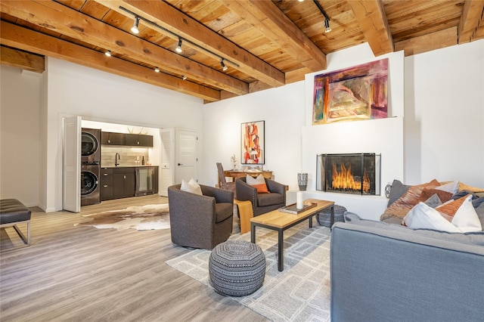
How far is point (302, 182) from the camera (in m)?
4.828
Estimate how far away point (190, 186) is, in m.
3.154
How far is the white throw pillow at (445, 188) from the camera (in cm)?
245.5
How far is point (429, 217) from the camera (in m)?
1.250
